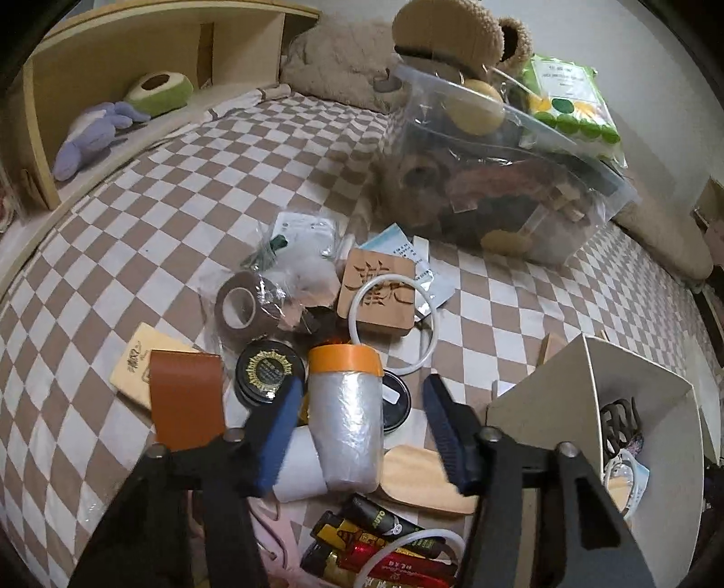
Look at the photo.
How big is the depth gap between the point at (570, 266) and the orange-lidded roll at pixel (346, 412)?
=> The gap is 24.2 centimeters.
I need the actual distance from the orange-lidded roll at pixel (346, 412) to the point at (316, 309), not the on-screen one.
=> Looks like 8.6 centimeters.
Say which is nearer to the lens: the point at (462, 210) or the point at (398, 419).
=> The point at (398, 419) is nearer the lens.
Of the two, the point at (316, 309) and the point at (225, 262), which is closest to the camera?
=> Closer: the point at (316, 309)
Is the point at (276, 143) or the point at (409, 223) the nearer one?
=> The point at (409, 223) sits closer.
